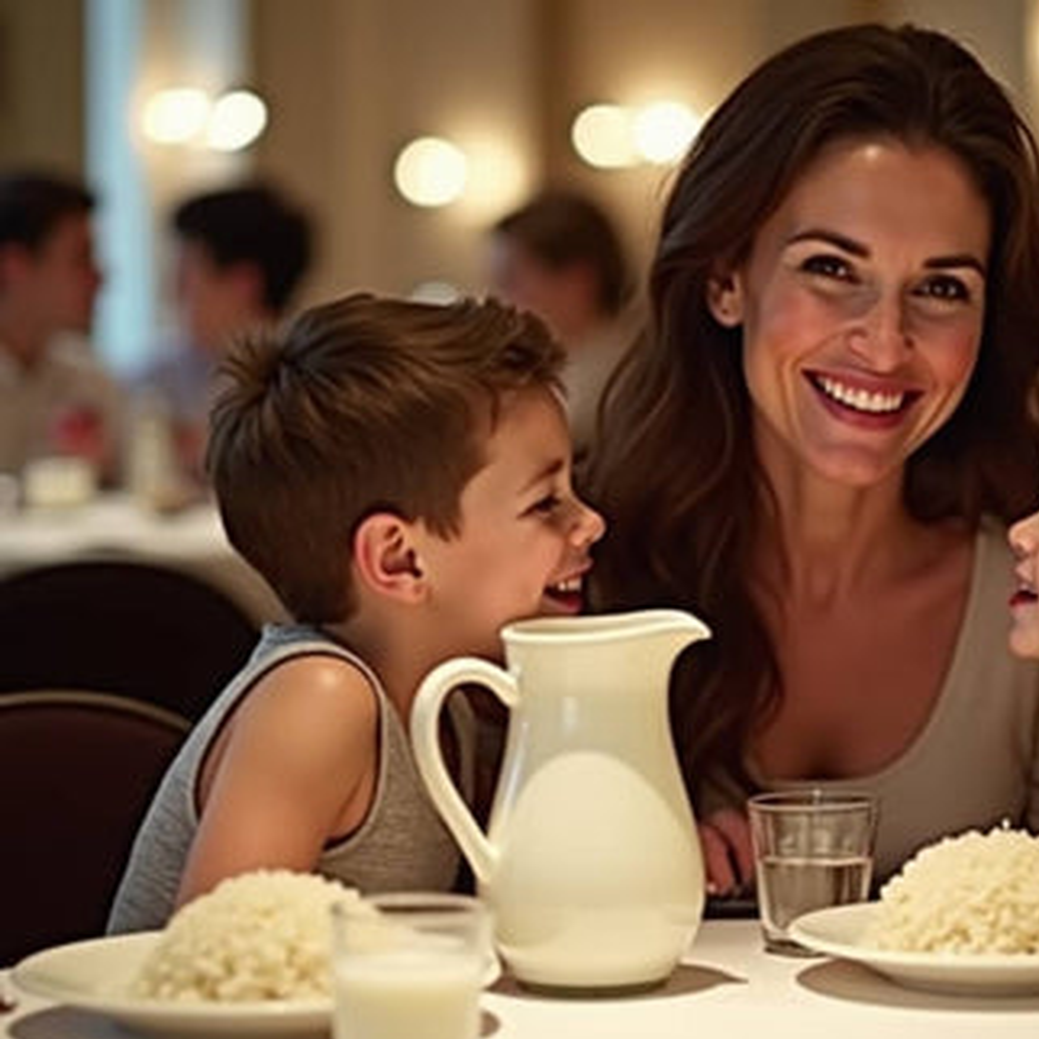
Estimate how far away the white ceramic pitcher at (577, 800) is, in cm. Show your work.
Opposite edges: (558, 618), (558, 990)
Actual size: about 23.8 cm
Apparent size = 990 - 618 = 372 px
Focal length: about 3000 px
Distance = focal length * actual size / apparent size = 3000 * 23.8 / 372 = 191.9 cm
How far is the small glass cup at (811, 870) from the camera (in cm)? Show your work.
Opposite edges: (790, 789), (790, 951)
Actual size: about 11.3 cm
Apparent size = 951 - 789 = 162 px
Distance = focal length * actual size / apparent size = 3000 * 11.3 / 162 = 209.3 cm
